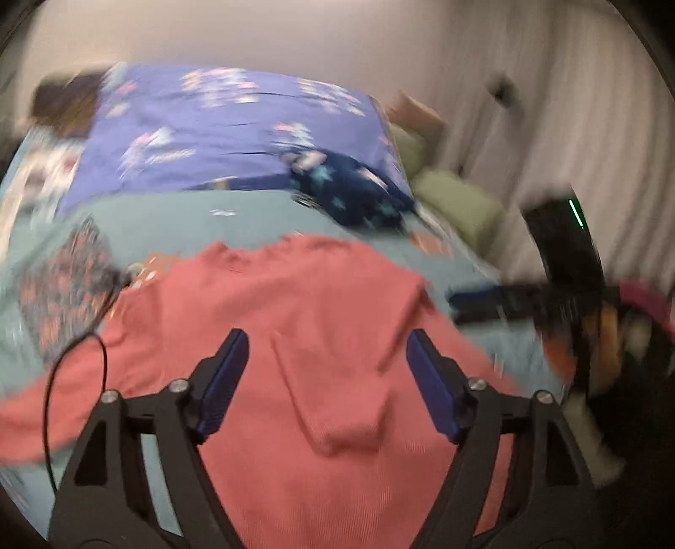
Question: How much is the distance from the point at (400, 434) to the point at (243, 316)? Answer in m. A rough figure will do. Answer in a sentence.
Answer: A string stretched from the point at (400, 434) to the point at (243, 316) would measure 0.20 meters.

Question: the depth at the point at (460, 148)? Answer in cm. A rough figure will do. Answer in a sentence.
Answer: The range from the camera to the point at (460, 148) is 139 centimeters.

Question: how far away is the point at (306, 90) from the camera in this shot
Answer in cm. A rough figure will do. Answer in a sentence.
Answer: In this image, the depth of the point at (306, 90) is roughly 109 centimeters.

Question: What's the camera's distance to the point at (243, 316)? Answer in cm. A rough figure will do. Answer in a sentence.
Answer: The range from the camera to the point at (243, 316) is 26 centimeters.

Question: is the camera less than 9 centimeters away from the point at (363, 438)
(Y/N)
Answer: N

